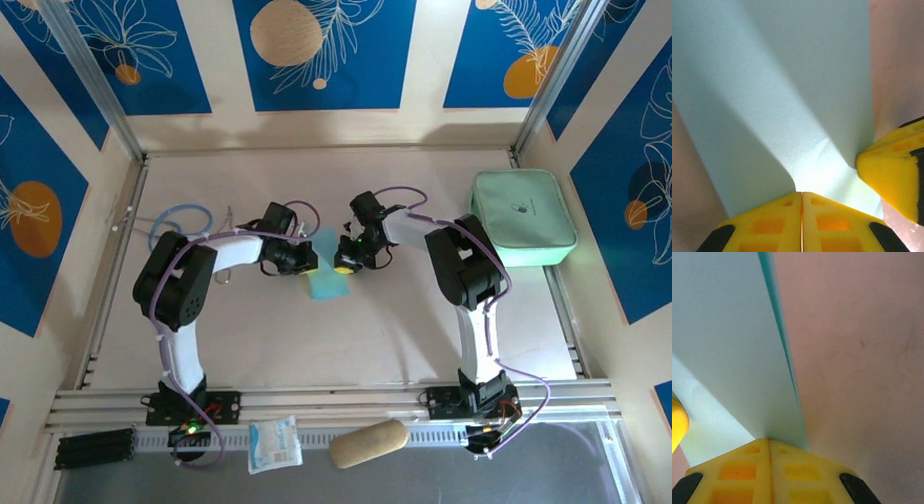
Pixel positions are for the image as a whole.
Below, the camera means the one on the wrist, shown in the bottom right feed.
**Question:** Where does the paper seen at (698, 316) sit relative to the end effector, in its frame, along all three axes? No need to be exact.
**Answer:** 3 cm left, 5 cm up and 1 cm forward, gripper frame.

